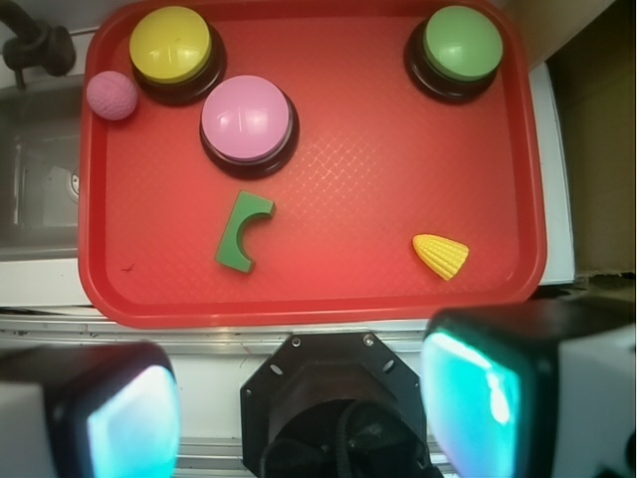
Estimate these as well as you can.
The camera sees pixel (72, 125) at a depth of 290mm.
distance from pixel (503, 77) to pixel (72, 125) is roughly 412mm
The camera is separated from pixel (313, 300) by 287mm.
Pixel (503, 77) is at a depth of 302mm.
Relative to the camera, pixel (535, 16) sits at a depth of 268mm.
